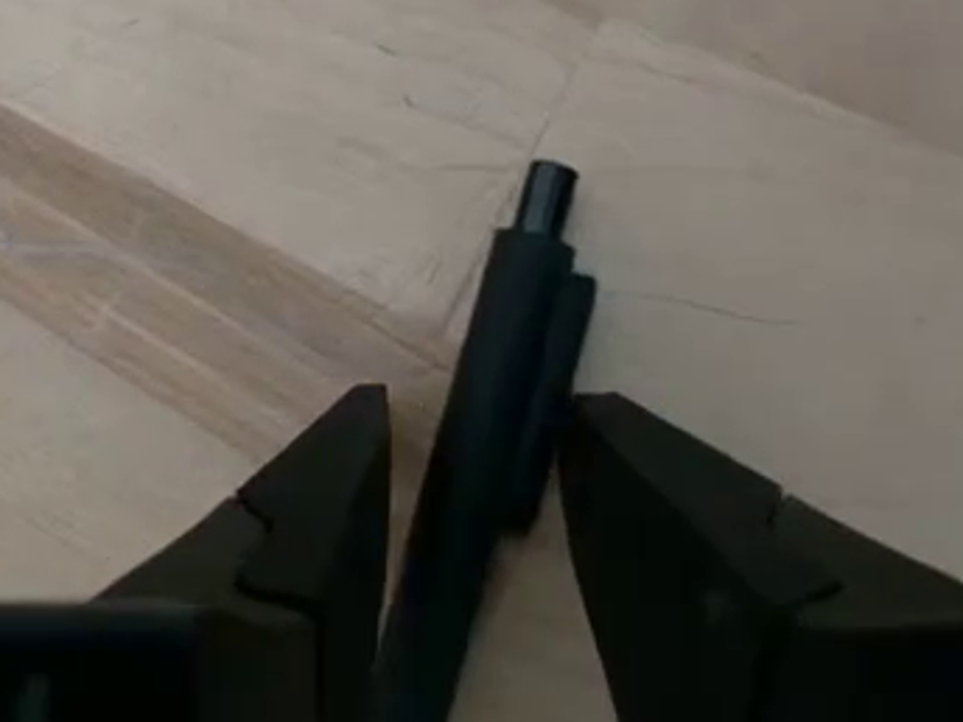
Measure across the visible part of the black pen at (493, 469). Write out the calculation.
Actual span ≈ 1.0 cm
Endpoints: (431, 452), (541, 483)
Apparent span = √((541 - 431)² + (483 - 452)²) = 114 px
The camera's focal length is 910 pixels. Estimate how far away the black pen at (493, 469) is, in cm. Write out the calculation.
Depth = focal length · actual span / apparent span = 910 · 1.0 / 114 = 8.0 cm
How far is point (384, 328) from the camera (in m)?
0.084
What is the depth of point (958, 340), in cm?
7.8
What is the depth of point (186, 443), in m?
0.085
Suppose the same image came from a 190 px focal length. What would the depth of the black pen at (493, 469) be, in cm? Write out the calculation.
Depth = focal length · actual span / apparent span = 190 · 1.0 / 114 = 1.7 cm
